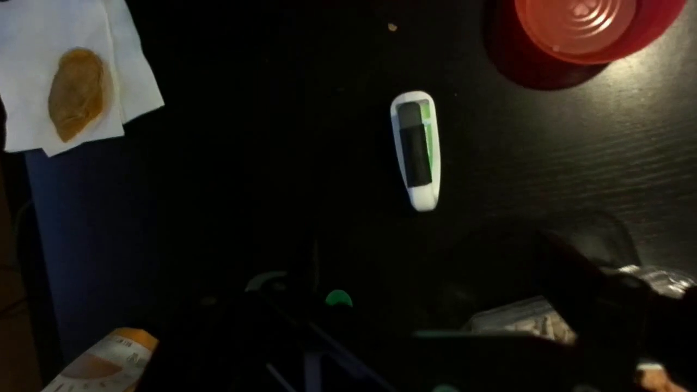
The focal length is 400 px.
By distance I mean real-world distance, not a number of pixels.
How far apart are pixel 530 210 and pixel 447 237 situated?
0.077 metres

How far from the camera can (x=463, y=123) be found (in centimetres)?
36.7

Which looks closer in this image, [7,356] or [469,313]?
[469,313]

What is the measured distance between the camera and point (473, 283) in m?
0.377

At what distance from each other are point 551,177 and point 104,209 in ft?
1.569

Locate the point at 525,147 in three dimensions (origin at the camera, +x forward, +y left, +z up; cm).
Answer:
(35.6, -15.6, 4.5)

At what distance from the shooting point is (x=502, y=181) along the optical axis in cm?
36.3

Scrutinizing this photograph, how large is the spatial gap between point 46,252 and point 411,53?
491 mm

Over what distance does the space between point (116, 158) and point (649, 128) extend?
529mm

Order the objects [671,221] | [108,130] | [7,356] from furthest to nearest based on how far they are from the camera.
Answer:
1. [7,356]
2. [108,130]
3. [671,221]

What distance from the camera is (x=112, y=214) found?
0.464m

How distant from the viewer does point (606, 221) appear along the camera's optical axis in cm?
34.6

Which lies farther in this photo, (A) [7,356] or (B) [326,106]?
(A) [7,356]

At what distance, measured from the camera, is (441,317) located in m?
0.387

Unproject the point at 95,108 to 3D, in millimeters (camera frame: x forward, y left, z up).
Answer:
(440, 281, 98)

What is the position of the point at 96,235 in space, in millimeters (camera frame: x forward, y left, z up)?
(472, 301, -45)

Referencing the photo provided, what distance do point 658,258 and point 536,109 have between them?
0.163 m

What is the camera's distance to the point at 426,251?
15.14 inches

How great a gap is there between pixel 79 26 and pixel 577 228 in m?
0.550

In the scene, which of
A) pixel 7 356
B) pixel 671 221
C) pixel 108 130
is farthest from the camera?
pixel 7 356

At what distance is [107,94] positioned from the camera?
1.439ft

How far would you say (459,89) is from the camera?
365 mm
